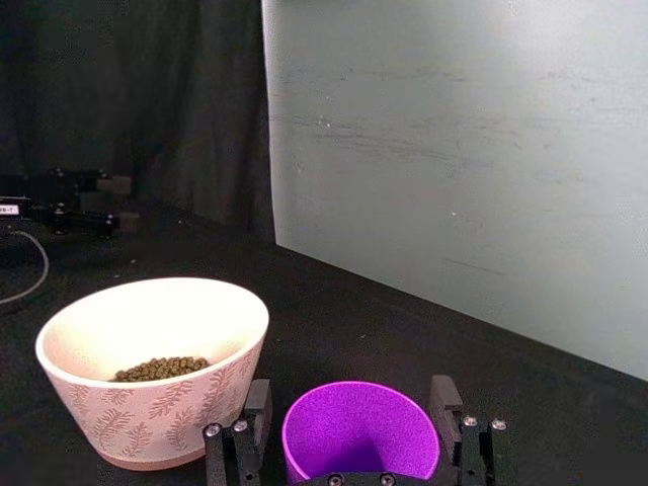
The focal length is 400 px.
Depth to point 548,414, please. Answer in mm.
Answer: 302 millimeters
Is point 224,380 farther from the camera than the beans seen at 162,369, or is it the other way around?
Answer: The beans seen at 162,369
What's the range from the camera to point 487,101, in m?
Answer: 0.662 meters
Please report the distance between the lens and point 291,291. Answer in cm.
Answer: 48.3 centimeters
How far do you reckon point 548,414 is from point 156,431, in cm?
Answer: 27.8 centimeters
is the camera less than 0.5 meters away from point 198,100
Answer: No
